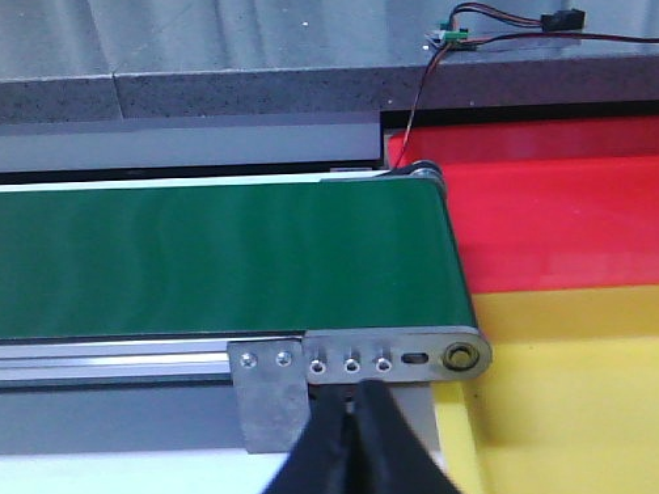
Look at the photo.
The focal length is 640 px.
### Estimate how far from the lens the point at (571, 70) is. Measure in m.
0.527

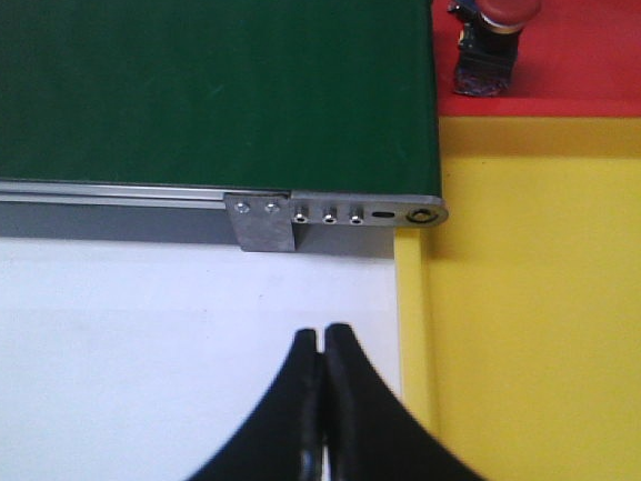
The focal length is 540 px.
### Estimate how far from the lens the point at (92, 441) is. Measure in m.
0.301

